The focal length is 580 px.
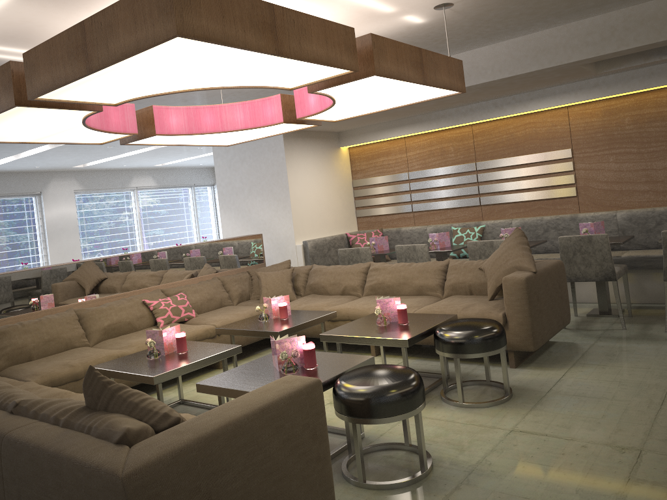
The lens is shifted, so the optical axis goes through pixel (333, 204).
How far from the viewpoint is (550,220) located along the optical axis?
6.05m

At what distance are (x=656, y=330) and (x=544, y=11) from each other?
257 cm

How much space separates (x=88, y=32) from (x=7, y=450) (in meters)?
1.60

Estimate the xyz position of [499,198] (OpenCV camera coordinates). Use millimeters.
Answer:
(1881, -66, 6535)

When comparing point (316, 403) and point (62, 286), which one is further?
point (62, 286)

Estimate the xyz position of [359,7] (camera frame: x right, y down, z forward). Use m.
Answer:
(0.17, -1.30, 3.78)

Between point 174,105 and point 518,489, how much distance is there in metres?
5.12

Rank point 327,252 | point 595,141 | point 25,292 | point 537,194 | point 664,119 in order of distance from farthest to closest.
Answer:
point 327,252 → point 537,194 → point 595,141 → point 664,119 → point 25,292

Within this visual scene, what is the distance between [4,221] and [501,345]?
32.9 feet

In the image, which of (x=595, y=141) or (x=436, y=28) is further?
(x=595, y=141)

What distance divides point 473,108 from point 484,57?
4.25ft

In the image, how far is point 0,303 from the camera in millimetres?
4186

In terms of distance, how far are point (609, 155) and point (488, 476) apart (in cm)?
431

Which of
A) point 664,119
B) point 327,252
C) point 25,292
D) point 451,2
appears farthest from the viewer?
point 327,252

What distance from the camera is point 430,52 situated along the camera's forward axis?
11.8 ft

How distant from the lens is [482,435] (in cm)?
287

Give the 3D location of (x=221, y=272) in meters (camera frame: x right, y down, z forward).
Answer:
(-1.13, 0.69, 5.84)

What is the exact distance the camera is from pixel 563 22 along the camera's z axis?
4717mm

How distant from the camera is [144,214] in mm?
12808

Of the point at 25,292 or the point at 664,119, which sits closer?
the point at 25,292

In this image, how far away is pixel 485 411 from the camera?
3.18 meters

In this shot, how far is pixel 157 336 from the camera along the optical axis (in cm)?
364

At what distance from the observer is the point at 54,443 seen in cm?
170
